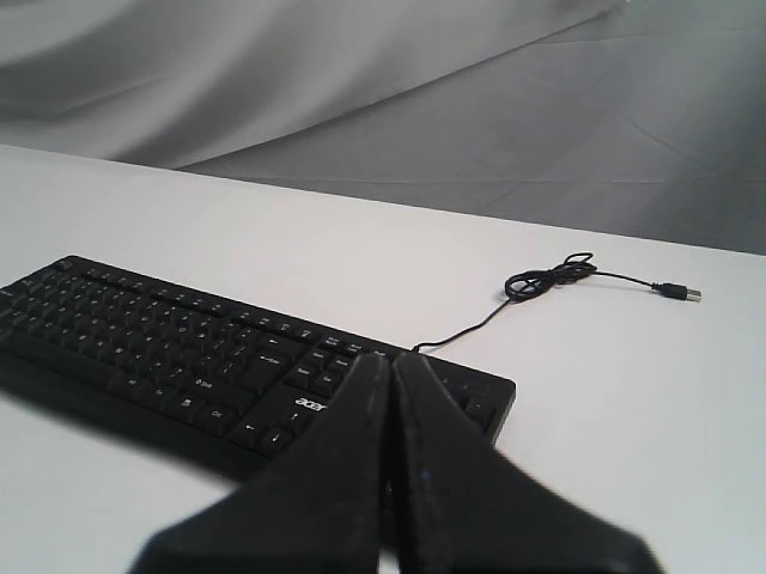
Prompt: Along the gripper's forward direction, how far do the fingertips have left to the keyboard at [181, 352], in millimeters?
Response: 279 millimeters in the pointing direction.

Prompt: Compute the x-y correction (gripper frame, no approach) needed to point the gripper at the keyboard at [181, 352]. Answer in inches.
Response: Move 5.6 inches left and 5.3 inches down.

